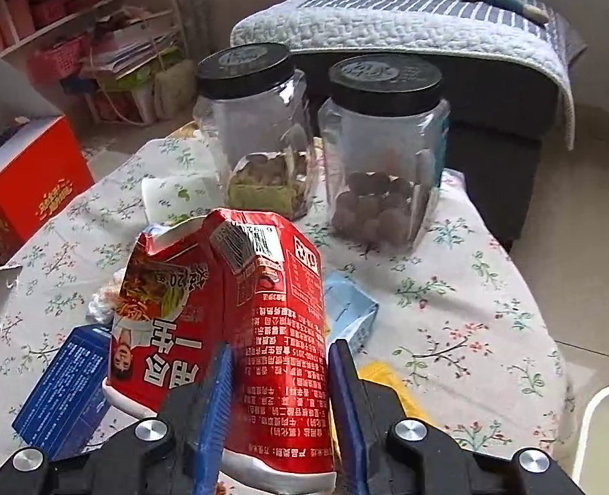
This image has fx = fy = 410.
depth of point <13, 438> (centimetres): 27.0
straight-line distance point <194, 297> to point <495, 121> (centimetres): 54.2
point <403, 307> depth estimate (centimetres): 34.1
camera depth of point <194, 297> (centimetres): 15.0
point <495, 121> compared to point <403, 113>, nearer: point <403, 113>
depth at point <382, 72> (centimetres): 31.1
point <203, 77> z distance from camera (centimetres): 33.8
